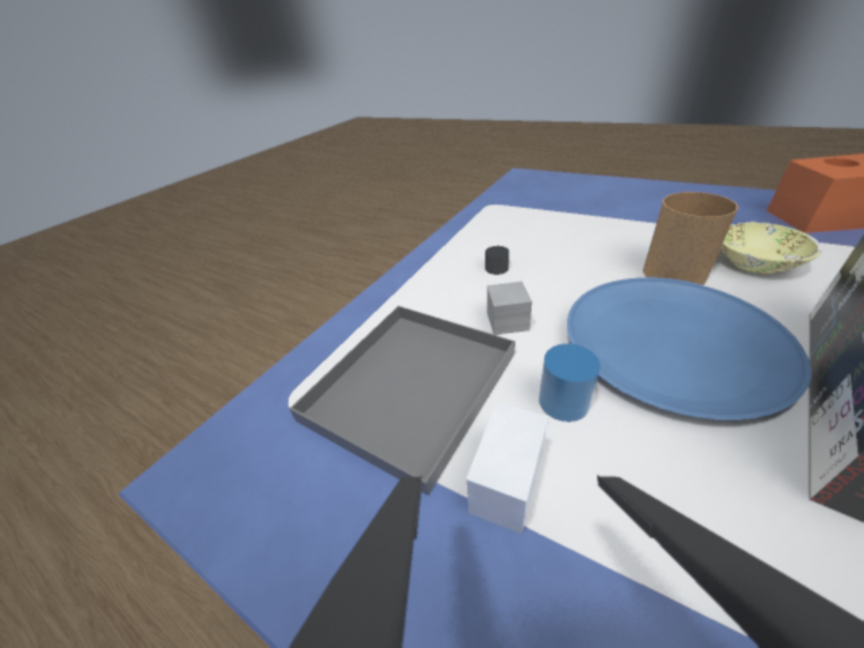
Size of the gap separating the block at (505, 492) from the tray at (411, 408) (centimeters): 1.9 cm
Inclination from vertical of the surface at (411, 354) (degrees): 90°
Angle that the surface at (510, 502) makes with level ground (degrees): 89°
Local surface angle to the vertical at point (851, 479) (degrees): 0°
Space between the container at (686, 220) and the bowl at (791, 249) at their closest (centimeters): 1.4 cm
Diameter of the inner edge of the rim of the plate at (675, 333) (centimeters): 15.9 cm
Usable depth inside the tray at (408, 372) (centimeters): 1.4 cm
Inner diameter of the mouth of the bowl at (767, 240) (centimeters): 7.6 cm
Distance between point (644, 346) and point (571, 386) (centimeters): 11.0 cm
